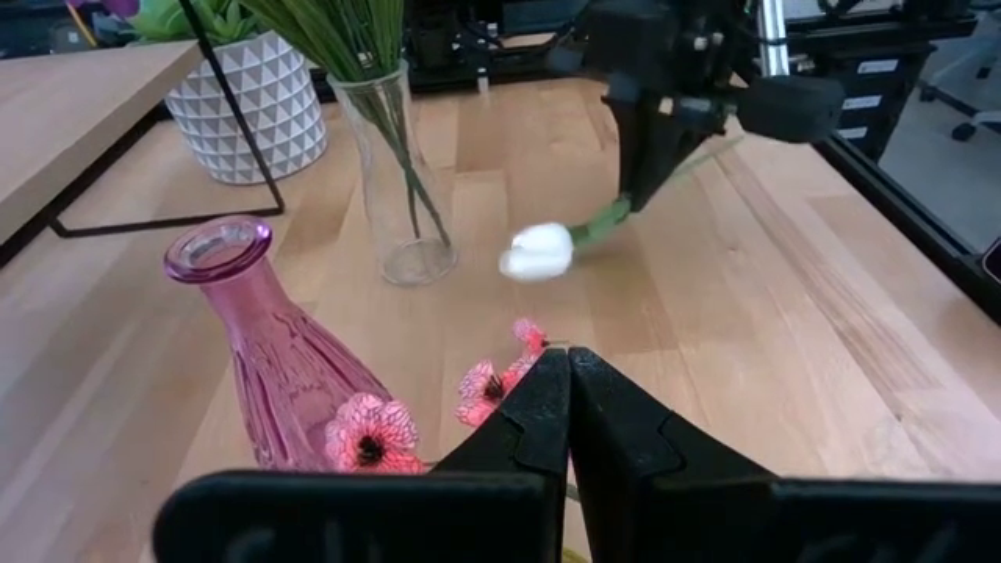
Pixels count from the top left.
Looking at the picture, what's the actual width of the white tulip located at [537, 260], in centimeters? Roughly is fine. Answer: 4 cm.
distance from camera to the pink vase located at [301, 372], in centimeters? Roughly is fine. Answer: 20 cm.
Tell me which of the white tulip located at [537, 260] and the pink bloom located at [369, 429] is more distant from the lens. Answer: The white tulip.
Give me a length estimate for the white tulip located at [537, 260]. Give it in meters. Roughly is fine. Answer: 0.05 m.
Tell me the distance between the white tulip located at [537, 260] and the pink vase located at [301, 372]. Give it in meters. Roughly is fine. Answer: 0.18 m.
